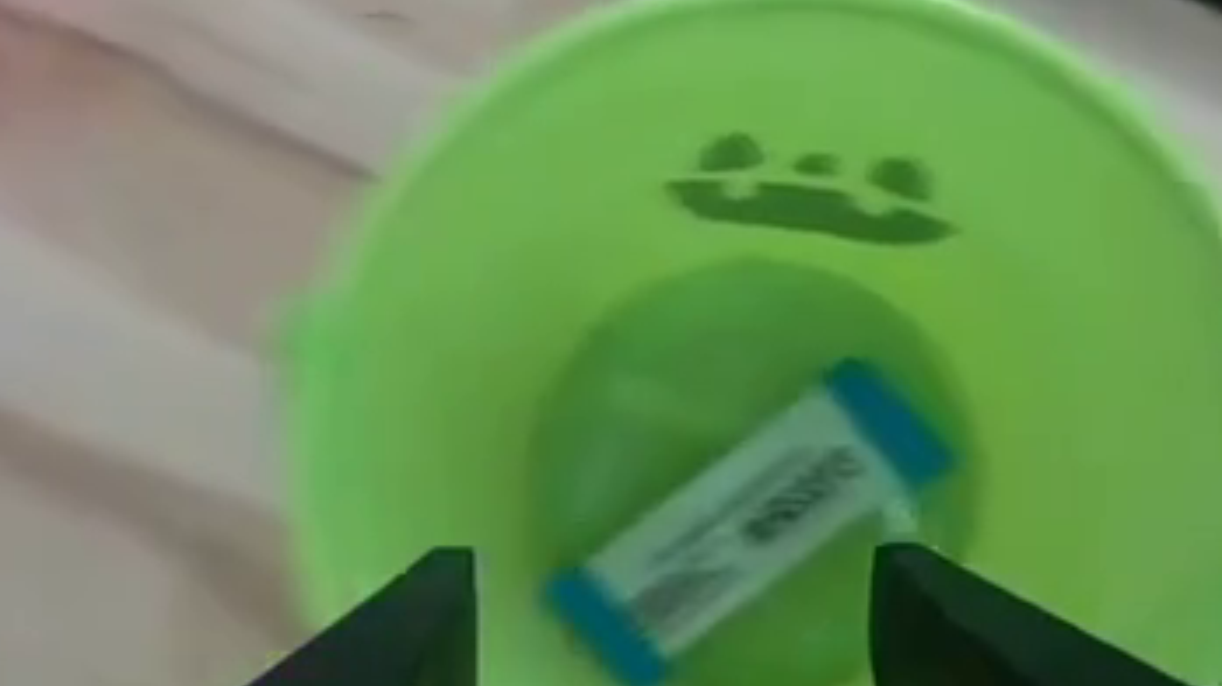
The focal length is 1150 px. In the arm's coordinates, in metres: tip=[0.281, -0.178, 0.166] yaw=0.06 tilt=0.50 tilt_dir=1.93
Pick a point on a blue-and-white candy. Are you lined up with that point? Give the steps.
Blue-and-white candy: at (747, 523)
Where the gripper would land: (756, 577)
Offset right in the image ≈ -0.001 m
Offset up in the image ≈ 0.012 m
Image right, in the arm's axes = (cos(yaw), sin(yaw)) = (cos(0.06), sin(0.06)) = (0.998, 0.060)
Image up, in the arm's axes = (-sin(yaw), cos(yaw)) = (-0.060, 0.998)
Move = offset right * image right + offset up * image up = -0.001 * (0.998, 0.060) + 0.012 * (-0.060, 0.998) = (-0.002, 0.012) m
New position = tip + move = (0.281, -0.178) + (-0.002, 0.012) = (0.279, -0.166) m
Length of the move = sqrt((-0.002)^2 + 0.012^2) = 0.012 m
Lined up (within 0.02 m)? 0.012 < 0.02, so yes
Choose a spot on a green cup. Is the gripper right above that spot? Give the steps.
Green cup: at (1094, 386)
Where the gripper would land: (756, 577)
Offset right in the image ≈ 0.062 m
Offset up in the image ≈ 0.034 m
Image right, in the arm's axes = (cos(yaw), sin(yaw)) = (cos(0.06), sin(0.06)) = (0.998, 0.060)
Image up, in the arm's axes = (-sin(yaw), cos(yaw)) = (-0.060, 0.998)
Move = offset right * image right + offset up * image up = 0.062 * (0.998, 0.060) + 0.034 * (-0.060, 0.998) = (0.060, 0.038) m
New position = tip + move = (0.281, -0.178) + (0.060, 0.038) = (0.341, -0.140) m
Length of the move = sqrt(0.060^2 + 0.038^2) = 0.071 m
Lined up (within 0.02 m)? 0.071 >= 0.02, so no
